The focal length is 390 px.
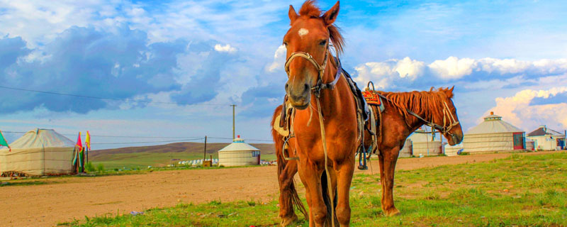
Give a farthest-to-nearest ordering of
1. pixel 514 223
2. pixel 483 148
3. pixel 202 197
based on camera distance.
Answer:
1. pixel 483 148
2. pixel 202 197
3. pixel 514 223

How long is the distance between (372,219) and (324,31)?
340cm

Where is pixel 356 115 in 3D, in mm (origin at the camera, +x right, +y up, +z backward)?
(623, -15, -3332)

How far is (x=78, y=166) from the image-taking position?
25.4 metres

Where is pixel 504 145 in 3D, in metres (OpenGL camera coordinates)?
(20.68, -3.02, -36.38)

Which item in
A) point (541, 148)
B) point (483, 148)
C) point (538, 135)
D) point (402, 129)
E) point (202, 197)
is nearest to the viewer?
point (402, 129)

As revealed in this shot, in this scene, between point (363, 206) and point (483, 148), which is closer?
point (363, 206)

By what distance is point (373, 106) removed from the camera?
18.7 feet

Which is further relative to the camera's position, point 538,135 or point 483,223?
point 538,135

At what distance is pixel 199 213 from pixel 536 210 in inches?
193

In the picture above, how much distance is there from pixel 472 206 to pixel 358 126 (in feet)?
11.8

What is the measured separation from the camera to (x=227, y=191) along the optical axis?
444 inches

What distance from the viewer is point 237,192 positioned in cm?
1070

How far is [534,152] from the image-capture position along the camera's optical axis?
29781 millimetres

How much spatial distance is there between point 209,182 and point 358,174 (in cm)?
591

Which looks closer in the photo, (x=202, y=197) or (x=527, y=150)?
(x=202, y=197)

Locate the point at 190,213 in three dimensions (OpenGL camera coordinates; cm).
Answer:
(-156, -167, -650)

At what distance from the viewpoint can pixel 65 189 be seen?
14250 millimetres

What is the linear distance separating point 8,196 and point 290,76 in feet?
43.0

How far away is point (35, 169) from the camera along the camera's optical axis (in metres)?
23.0

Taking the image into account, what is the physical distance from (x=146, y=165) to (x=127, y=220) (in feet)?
186

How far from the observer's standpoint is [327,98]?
300cm

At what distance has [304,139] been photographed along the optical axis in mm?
3084
